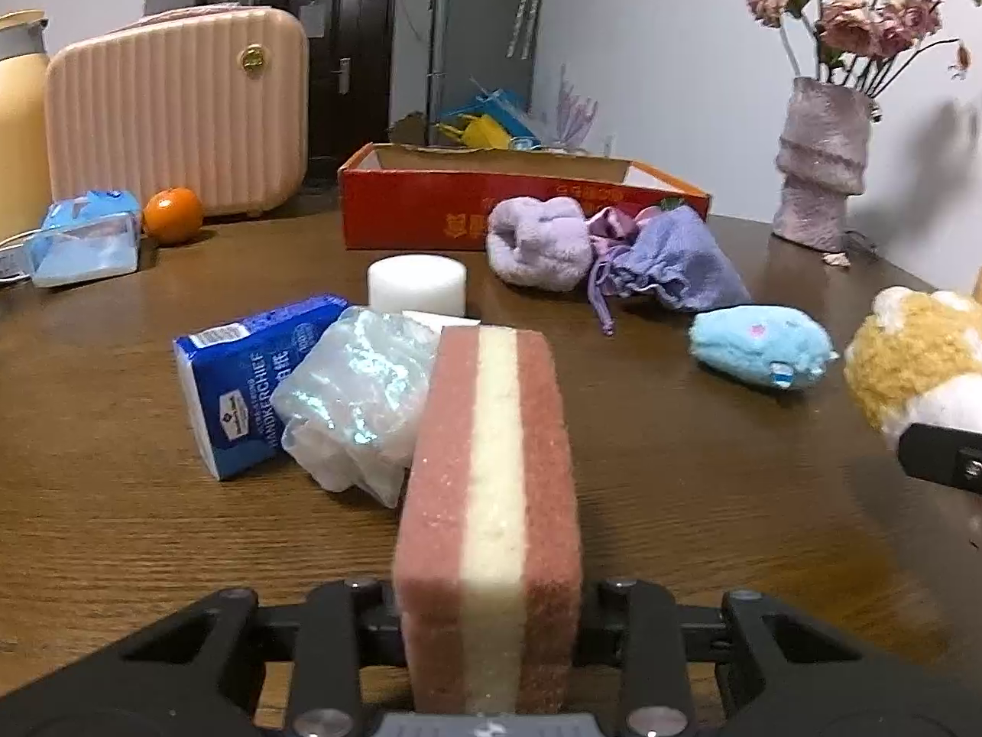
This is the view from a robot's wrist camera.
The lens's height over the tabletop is 14 centimetres.
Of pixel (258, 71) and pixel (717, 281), pixel (258, 71) is higher.
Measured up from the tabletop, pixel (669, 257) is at 4 centimetres.
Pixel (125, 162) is 8 centimetres above the tabletop.
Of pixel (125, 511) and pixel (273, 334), pixel (125, 511) is lower.
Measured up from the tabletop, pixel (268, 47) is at 19 centimetres.
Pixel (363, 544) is 0 centimetres above the tabletop.
